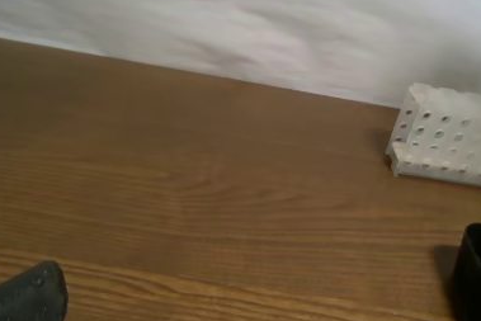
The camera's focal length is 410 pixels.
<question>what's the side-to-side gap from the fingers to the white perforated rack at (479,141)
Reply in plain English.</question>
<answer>22.0 cm right, more or less.</answer>
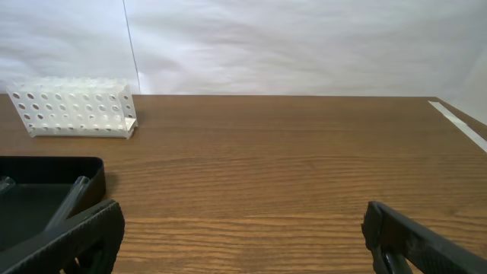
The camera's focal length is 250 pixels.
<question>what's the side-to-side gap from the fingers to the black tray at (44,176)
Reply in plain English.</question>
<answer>27.3 cm left, more or less.</answer>
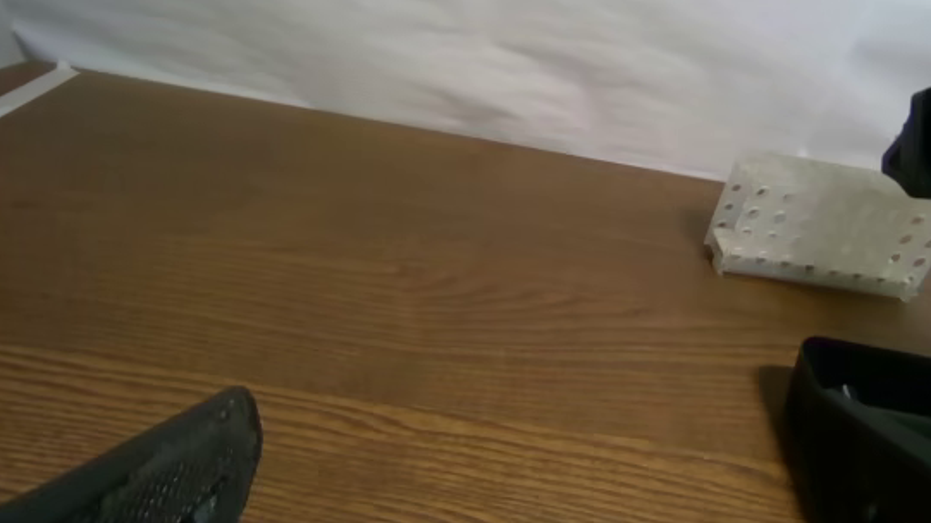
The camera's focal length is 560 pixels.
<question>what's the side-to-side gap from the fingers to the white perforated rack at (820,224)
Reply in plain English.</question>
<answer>22.0 cm right, more or less.</answer>
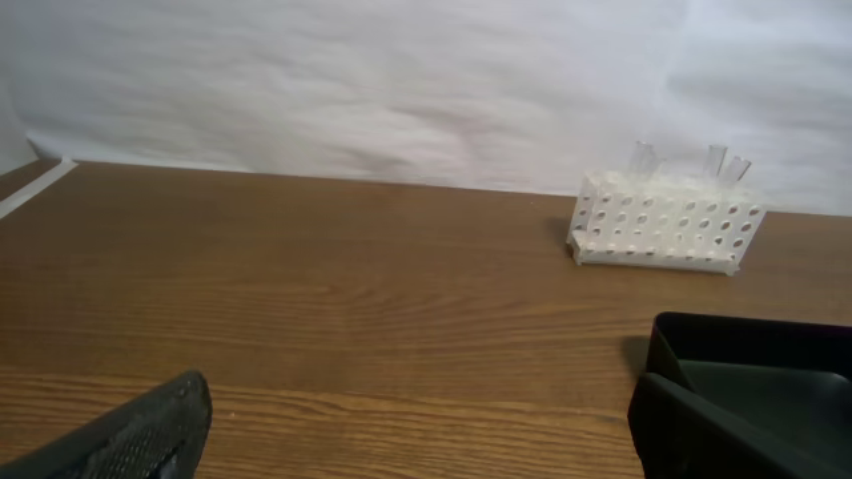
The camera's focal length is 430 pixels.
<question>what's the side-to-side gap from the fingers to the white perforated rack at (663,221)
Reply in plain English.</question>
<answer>23.7 cm right, more or less.</answer>
